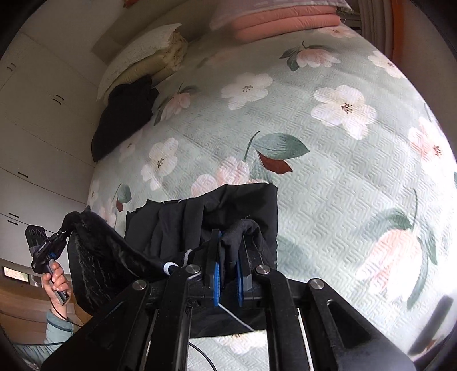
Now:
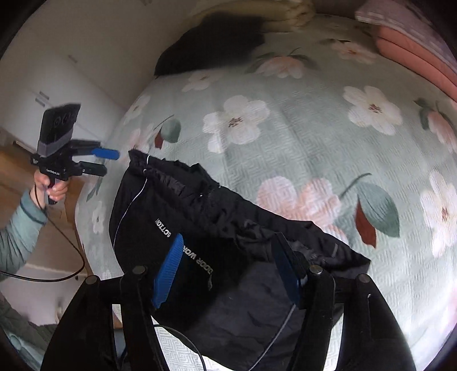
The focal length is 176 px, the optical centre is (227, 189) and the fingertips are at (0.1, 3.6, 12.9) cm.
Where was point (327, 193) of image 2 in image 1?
[234, 164]
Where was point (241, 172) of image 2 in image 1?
[177, 190]
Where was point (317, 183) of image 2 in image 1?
[225, 162]
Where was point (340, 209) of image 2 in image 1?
[249, 166]
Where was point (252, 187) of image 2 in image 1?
[187, 194]
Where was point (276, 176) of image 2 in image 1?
[198, 177]
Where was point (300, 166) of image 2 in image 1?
[209, 161]
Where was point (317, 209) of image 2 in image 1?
[233, 178]
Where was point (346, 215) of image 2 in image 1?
[255, 167]
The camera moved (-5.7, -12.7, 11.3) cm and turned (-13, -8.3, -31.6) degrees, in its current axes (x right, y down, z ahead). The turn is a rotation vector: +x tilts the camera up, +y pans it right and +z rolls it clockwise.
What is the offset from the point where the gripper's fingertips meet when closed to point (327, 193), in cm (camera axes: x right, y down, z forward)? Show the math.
Same point in image 1: (234, 164)
Lens distortion: significant, but it mostly cancels in the depth
Without the rotation = (234, 164) rotated by (13, 8.3, 31.6) degrees = (284, 138)
Parallax in y = 138 − 193 = -55 px
Pixels from centre = 138 − 189 = -51 px
Depth = (focal length × move down − pixels from centre × move ahead) / parallax = (176 × (-12.7) − (-51) × 11.3) / (-55) = (-2235.2 − (-576.3)) / (-55) = -1658.9 / (-55) = 30.2 cm
Right of the camera ≈ 19.3 cm
Down from the camera ≈ 0.8 cm
Offset = (right, down, depth) − fingertips = (19.3, 0.8, 30.2) − (0.1, 3.6, 12.9) = (19.2, -2.8, 17.3) cm
If I closed now, would that point be between the fingertips? no
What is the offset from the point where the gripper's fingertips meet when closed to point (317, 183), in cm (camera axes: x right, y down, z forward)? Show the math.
Same point in image 1: (225, 162)
Lens distortion: small
Without the rotation = (225, 162) rotated by (13, 8.3, 31.6) degrees = (277, 131)
Parallax in y = 131 − 183 = -52 px
Pixels from centre = 131 − 189 = -58 px
Depth = (focal length × move down − pixels from centre × move ahead) / parallax = (176 × (-12.7) − (-58) × 11.3) / (-52) = (-2235.2 − (-655.4)) / (-52) = -1579.8 / (-52) = 30.4 cm
Right of the camera ≈ 17.2 cm
Down from the camera ≈ -1.2 cm
Offset = (right, down, depth) − fingertips = (17.2, -1.2, 30.4) − (0.1, 3.6, 12.9) = (17.1, -4.8, 17.5) cm
If I closed now, would that point be between the fingertips? no
